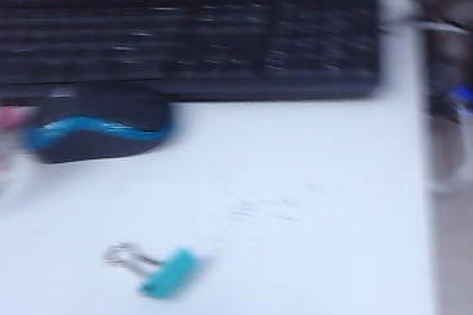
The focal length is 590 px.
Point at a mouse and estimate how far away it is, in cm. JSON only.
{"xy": [92, 120], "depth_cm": 36.0}
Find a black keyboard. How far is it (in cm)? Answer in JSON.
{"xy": [213, 42], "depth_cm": 44.5}
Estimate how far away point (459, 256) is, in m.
0.36
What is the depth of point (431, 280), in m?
0.28
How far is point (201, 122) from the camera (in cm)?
40.3
